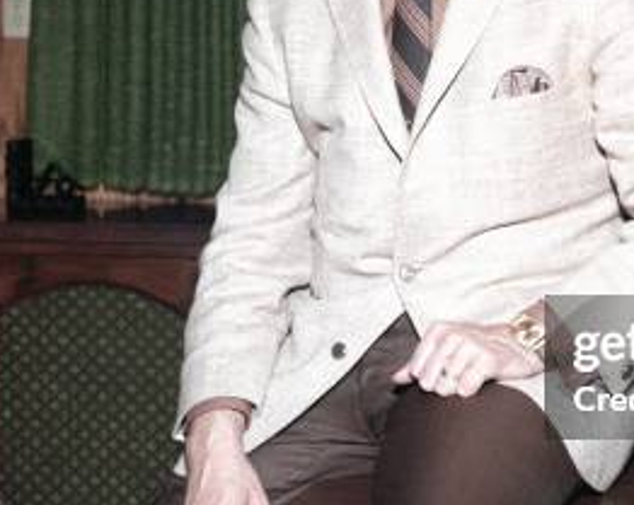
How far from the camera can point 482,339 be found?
171 centimetres

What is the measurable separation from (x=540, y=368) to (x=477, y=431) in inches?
4.8

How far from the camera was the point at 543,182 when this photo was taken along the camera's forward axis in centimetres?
184

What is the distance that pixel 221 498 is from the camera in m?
1.72

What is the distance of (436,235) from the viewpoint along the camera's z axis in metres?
1.84

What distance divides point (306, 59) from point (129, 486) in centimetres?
153

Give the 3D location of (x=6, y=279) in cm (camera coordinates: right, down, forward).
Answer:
(-60, 5, 330)

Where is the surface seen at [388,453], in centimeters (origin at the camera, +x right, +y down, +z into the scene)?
(7, 20, 167)

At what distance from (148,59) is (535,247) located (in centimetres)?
186

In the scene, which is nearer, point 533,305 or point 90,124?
point 533,305

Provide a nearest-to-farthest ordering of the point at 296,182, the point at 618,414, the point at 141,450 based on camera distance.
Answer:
the point at 618,414, the point at 296,182, the point at 141,450

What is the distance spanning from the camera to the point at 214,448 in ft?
5.84

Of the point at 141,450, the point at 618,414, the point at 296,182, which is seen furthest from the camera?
the point at 141,450

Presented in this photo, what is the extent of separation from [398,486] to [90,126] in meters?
2.14

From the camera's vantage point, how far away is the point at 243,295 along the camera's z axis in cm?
197

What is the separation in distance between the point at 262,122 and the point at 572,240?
1.38 ft

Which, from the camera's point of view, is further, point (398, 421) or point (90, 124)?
point (90, 124)

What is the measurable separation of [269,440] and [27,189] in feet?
5.56

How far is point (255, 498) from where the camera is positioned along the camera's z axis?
1721 millimetres

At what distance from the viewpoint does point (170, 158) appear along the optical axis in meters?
3.56

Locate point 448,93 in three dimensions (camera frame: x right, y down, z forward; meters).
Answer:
(0.15, -0.18, 1.84)

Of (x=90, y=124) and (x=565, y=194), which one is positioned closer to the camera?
(x=565, y=194)

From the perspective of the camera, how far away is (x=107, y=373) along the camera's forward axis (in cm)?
329
